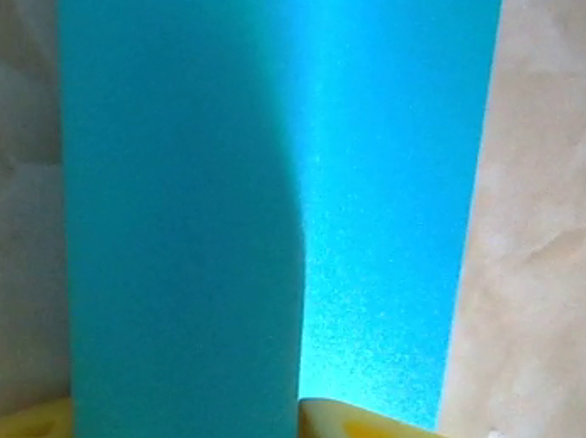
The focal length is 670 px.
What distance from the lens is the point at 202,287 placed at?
0.07m

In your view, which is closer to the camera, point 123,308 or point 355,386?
point 123,308

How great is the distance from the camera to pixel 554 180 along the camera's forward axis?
0.489 feet

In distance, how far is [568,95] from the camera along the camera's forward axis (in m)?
0.14

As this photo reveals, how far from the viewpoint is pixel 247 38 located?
0.06 m

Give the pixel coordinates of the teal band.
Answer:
(255, 112)

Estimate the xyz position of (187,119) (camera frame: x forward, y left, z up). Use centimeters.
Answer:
(6.1, 1.0, 0.9)

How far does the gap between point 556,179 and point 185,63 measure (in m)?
0.11

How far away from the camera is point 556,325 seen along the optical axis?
0.548 feet

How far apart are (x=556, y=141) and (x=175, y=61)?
10.7 centimetres

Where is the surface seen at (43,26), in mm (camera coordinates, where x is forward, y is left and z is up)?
(73, 29, 22)

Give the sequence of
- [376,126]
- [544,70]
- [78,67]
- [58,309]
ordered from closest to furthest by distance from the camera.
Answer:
[78,67]
[58,309]
[376,126]
[544,70]

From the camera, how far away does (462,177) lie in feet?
0.41

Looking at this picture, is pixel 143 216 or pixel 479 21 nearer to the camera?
pixel 143 216

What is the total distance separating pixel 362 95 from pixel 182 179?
0.05m

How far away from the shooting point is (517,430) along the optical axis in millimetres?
169

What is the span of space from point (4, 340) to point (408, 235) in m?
0.07

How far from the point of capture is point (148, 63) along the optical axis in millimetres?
59
